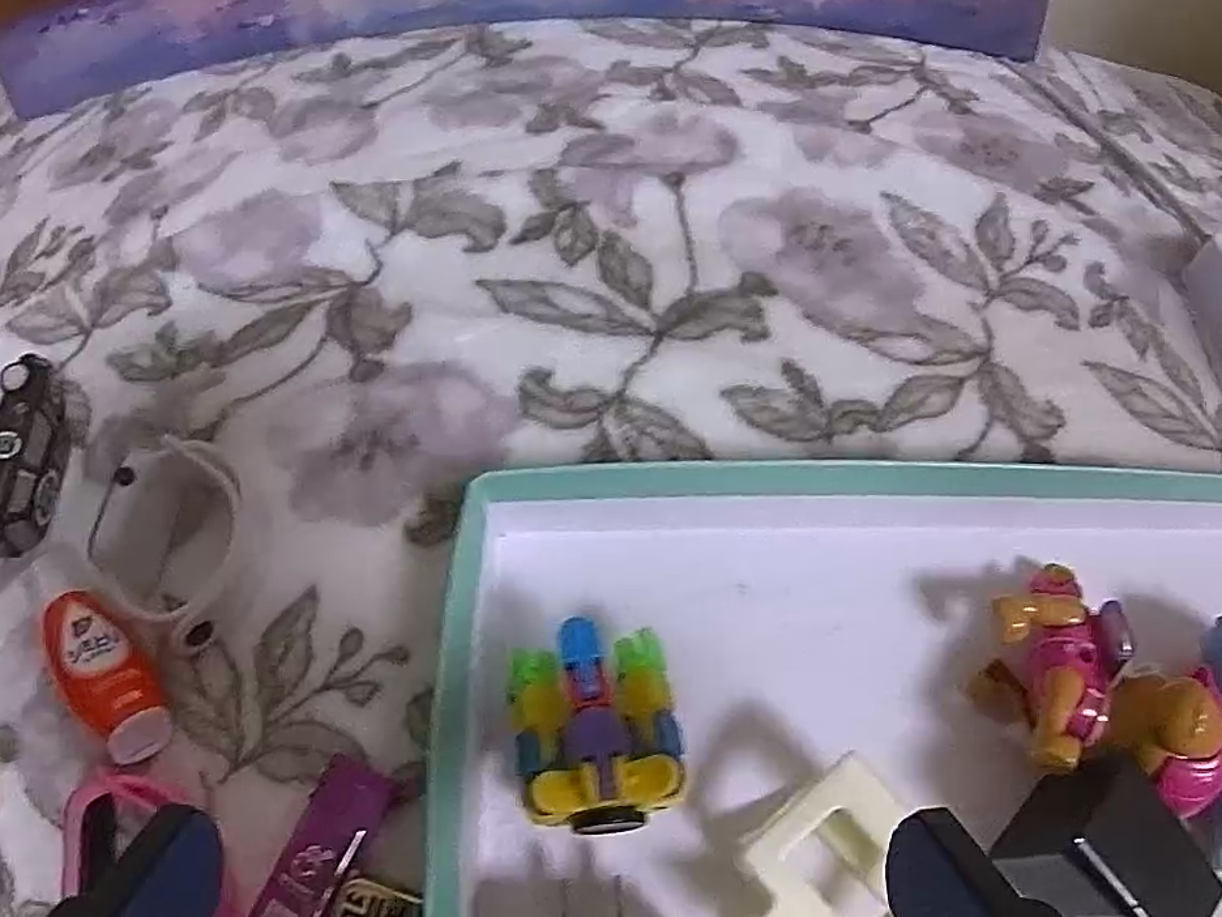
- object width the multicoloured toy seen at x=601, y=749: 3.4 cm.
